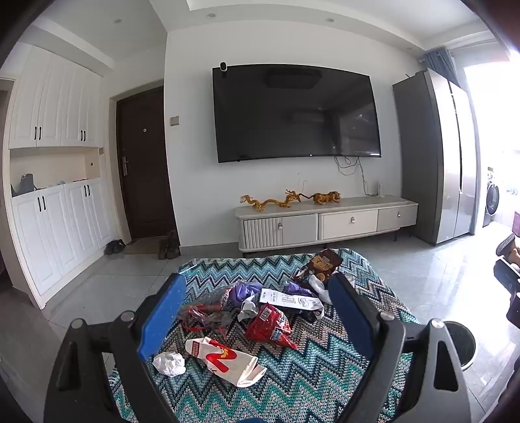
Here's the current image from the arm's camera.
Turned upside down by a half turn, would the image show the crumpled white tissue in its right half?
yes
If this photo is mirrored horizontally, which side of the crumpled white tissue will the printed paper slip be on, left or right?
left
